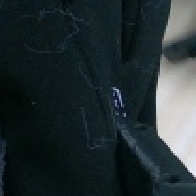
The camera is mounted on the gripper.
The 3D distance between the surface at (166, 44) and the glove at (44, 21) comes to 226 millimetres.
The scene depth at the glove at (44, 21) is 95 millimetres.
The distance from the surface at (74, 106) to the surface at (96, 10) is 27 millimetres.
The distance from the surface at (78, 183) to the surface at (57, 89) is 22 millimetres.
The camera is separated from the surface at (74, 106) by 93 millimetres.
